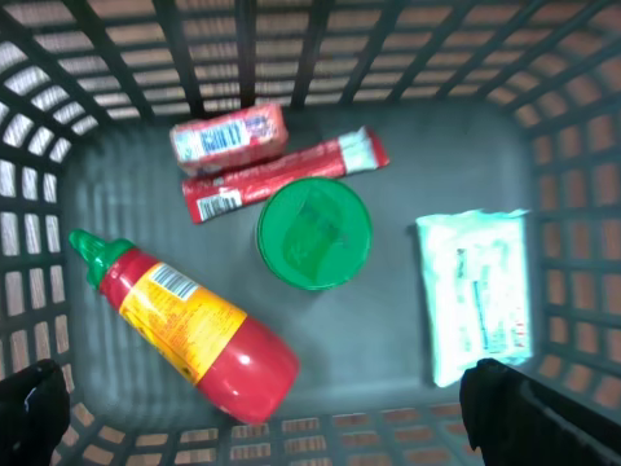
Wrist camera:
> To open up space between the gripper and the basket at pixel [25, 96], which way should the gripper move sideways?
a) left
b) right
b) right
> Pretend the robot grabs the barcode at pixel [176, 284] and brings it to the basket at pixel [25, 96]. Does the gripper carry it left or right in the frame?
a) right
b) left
b) left
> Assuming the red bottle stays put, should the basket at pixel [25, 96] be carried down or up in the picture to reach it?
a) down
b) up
a) down
